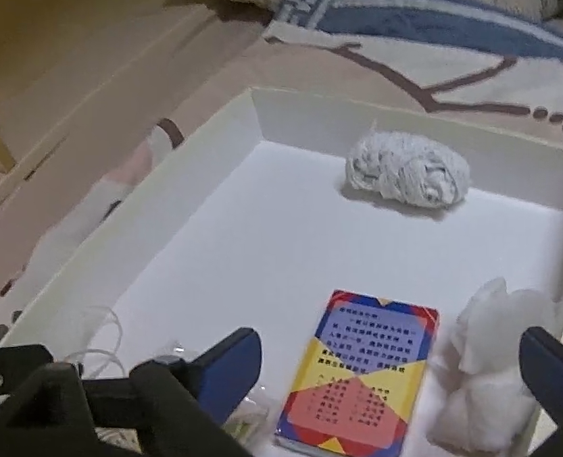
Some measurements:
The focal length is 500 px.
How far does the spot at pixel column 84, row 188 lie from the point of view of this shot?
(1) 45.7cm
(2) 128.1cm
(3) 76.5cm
1
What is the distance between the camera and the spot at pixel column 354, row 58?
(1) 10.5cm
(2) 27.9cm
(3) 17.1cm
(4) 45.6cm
4
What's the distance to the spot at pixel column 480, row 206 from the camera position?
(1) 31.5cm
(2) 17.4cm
1
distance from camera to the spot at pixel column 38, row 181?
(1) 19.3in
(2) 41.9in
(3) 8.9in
1
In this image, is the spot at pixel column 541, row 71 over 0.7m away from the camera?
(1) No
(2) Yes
1
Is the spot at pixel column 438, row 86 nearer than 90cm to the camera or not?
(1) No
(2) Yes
2
